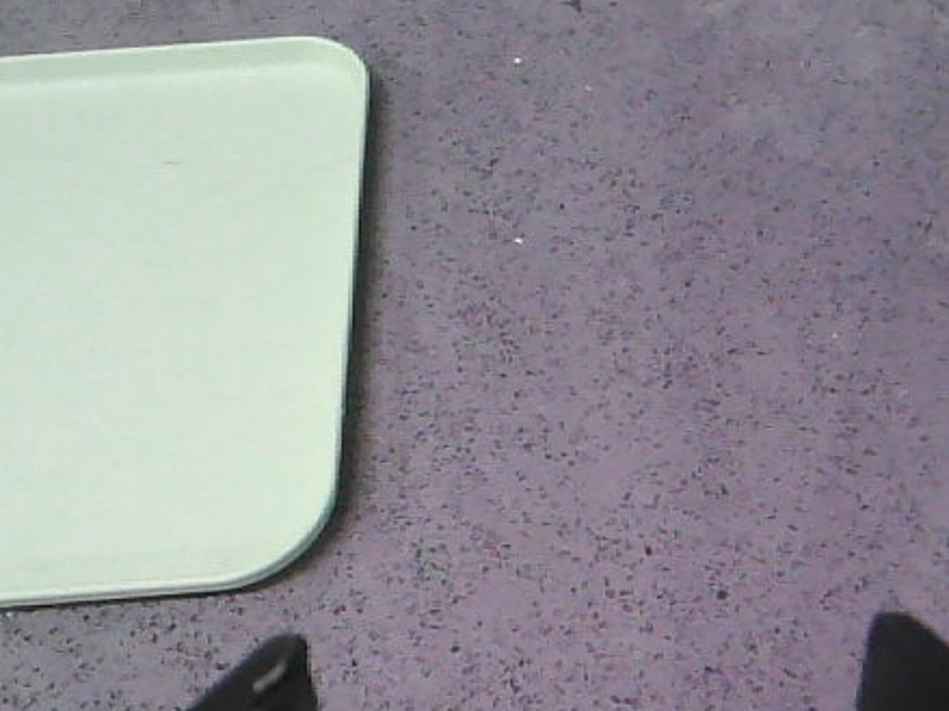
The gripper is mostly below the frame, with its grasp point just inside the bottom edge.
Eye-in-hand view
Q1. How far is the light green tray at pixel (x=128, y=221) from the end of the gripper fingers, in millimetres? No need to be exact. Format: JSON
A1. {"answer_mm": 379}

